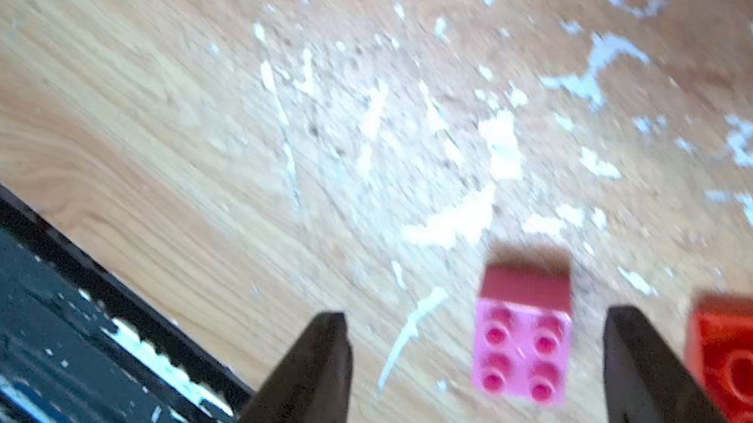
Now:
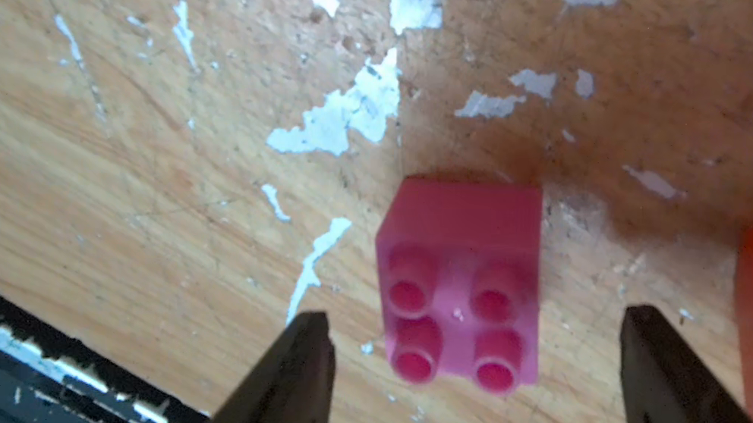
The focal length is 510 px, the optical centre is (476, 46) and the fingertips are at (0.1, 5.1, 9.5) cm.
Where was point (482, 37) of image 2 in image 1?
[543, 186]
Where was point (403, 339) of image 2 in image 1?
[488, 364]
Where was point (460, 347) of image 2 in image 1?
[520, 375]
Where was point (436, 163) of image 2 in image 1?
[508, 259]
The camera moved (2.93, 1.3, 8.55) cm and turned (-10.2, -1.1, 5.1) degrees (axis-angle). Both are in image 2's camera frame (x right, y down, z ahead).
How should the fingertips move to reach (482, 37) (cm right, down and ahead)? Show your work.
Match in image 1: (543, 186)
Lens distortion: small
With the camera's turn undone = (543, 186) rotated by (10.2, 1.1, -5.1) degrees = (559, 86)
Disparity in x = 559 - 482 = 77 px
Pixels from centre = 559 - 476 = 83 px
Depth = (focal length * move right - pixels from centre * move ahead) / disparity = (510 * 2.93 - 83 * 8.55) / 77 = (1494.3 - 709.65) / 77 = 784.65 / 77 = 10.2 cm
Right of the camera = (x - centre x) * depth / focal length = (482 - 476) * 10.2 / 510 = 0.1 cm
Down from the camera = (y - centre y) * depth / focal length = (37 - 46) * 10.2 / 510 = -0.2 cm
Offset = (right, down, depth) - fingertips = (0.1, -0.2, 10.2) - (0.1, 5.1, 9.5) = (0.0, -5.3, 0.7) cm
Between the fingers? no
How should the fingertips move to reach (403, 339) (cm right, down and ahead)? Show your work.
Match in image 1: (488, 364)
Lens distortion: small
With the camera's turn undone = (488, 364) rotated by (10.2, 1.1, -5.1) degrees = (518, 247)
Disparity in x = 518 - 403 = 115 px
Pixels from centre = 518 - 476 = 42 px
Depth = (focal length * move right - pixels from centre * move ahead) / disparity = (510 * 2.93 - 42 * 8.55) / 115 = (1494.3 - 359.1) / 115 = 1135.2 / 115 = 9.9 cm
Right of the camera: about -1.4 cm
Down from the camera: about 5.3 cm
Offset = (right, down, depth) - fingertips = (-1.4, 5.3, 9.9) - (0.1, 5.1, 9.5) = (-1.5, 0.2, 0.4) cm
Between the fingers? yes
